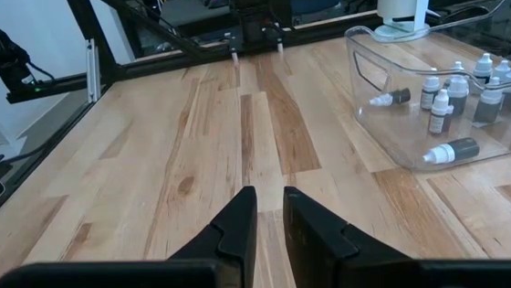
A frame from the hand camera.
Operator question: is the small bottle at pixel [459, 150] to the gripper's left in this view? Nope.
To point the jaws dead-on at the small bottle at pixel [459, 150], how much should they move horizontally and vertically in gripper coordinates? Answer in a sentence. The sideways and vertical offset from the gripper's axis to the small bottle at pixel [459, 150] is 0.195 m to the right and 0.044 m down.
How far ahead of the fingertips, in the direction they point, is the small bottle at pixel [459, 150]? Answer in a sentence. The fingertips would come level with the small bottle at pixel [459, 150] after a forward move of 0.162 m.
